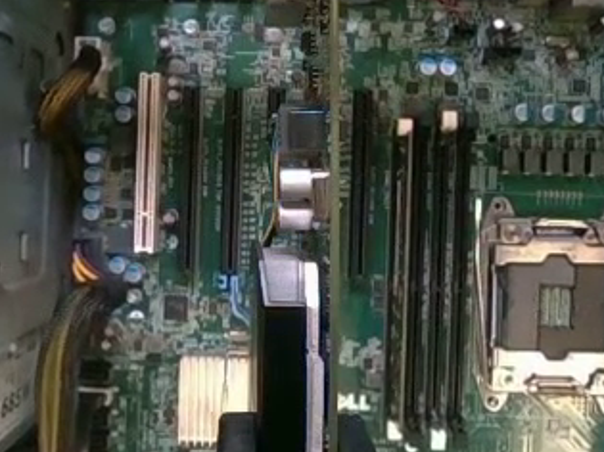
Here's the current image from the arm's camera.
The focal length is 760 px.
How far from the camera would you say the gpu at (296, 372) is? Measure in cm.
13.9 cm, roughly.
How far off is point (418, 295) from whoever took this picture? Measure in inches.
It's 14.5 in away.
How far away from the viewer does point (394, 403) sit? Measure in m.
I'd say 0.370 m.
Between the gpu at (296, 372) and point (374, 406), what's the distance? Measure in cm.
Estimated: 24.5 cm.
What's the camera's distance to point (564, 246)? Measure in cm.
36.9 cm from the camera.
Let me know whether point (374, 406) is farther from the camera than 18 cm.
yes
